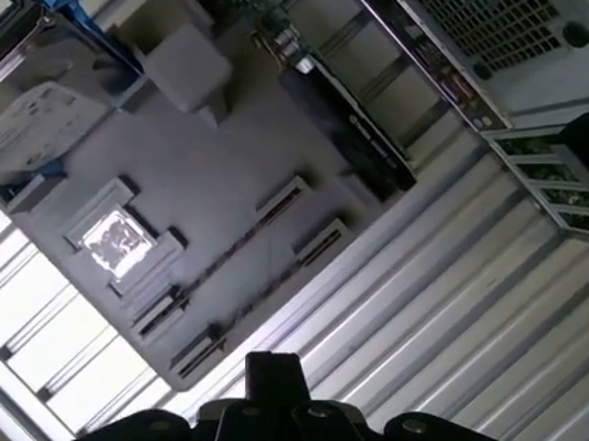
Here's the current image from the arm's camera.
What depth does the camera see pixel (x=48, y=379) at? (Unit: centimetres) No need to be exact. Don't use digits.
Thirty-seven centimetres.
what depth is pixel (x=213, y=278) at
(Unit: centimetres) No need to be exact. Don't use digits.
Thirty-six centimetres.
At what distance from the camera does the grey plastic slotted holder seen at (x=234, y=157) appear? (Unit: centimetres) No need to be exact. Don't use digits.
Thirty-six centimetres.
distance from camera to pixel (x=337, y=197)? (Unit: centimetres) No need to be exact. Don't use digits.
Thirty-seven centimetres.
Which is nearer in depth, pixel (x=162, y=438) or pixel (x=360, y=88)?
Pixel (x=162, y=438).
Give the 3D distance separating the grey plastic slotted holder seen at (x=234, y=157) and pixel (x=213, y=278). (Unit: centimetres) No need to be exact. Don't use digits.
Eight centimetres.
is the camera less than 10 centimetres away from pixel (x=130, y=237)
Yes or no?
No.
